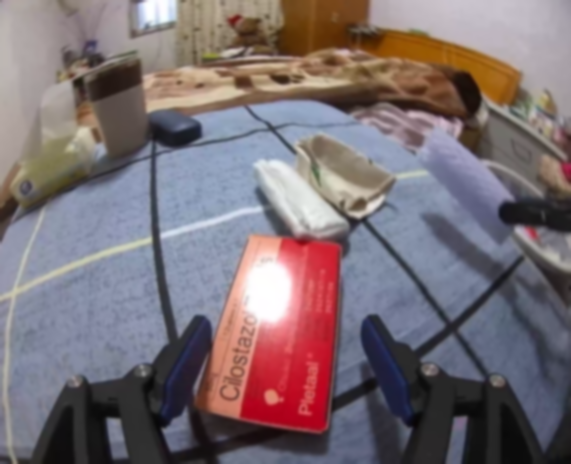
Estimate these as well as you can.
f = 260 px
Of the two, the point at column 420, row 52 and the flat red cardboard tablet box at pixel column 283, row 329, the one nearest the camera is the flat red cardboard tablet box at pixel column 283, row 329.
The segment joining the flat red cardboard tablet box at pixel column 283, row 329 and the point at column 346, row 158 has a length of 6.6 inches.
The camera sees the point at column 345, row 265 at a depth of 6.8 inches.
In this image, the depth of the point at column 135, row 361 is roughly 4.5 inches.
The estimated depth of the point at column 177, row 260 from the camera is 6.7 inches.
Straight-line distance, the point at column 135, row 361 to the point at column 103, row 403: 2.9 inches.
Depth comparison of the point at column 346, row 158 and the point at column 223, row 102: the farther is the point at column 223, row 102.
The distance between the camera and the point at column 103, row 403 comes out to 2.0 inches.
